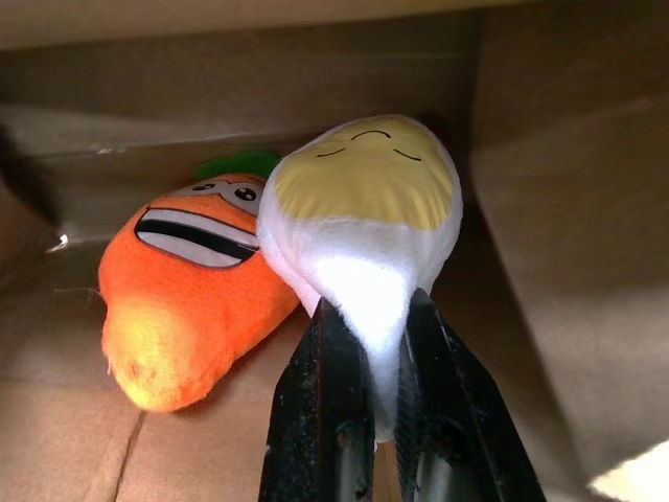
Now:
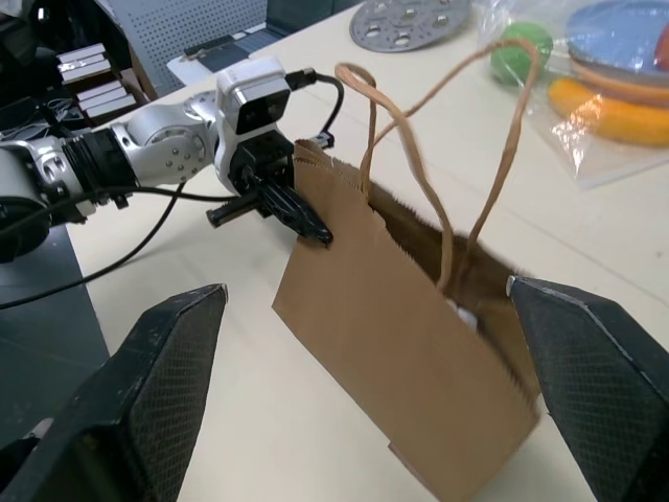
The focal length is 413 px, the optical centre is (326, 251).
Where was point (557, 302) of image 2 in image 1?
on the gripper
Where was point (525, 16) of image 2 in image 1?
out of view
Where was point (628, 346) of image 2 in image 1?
on the gripper
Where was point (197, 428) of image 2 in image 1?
on the gripper
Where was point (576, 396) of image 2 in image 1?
on the gripper
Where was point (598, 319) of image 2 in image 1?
on the gripper
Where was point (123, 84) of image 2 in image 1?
out of view
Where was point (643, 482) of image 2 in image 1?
on the gripper
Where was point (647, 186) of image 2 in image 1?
out of view
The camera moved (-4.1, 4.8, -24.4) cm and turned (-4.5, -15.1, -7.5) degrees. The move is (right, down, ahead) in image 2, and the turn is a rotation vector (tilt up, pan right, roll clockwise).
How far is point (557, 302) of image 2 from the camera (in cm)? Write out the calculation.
Match in image 1: it moves with the camera, so can't triangulate
Depth ≈ 8.2 cm
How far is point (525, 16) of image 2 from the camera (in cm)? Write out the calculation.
Match in image 1: out of view, so can't triangulate
Depth ≈ 53.2 cm
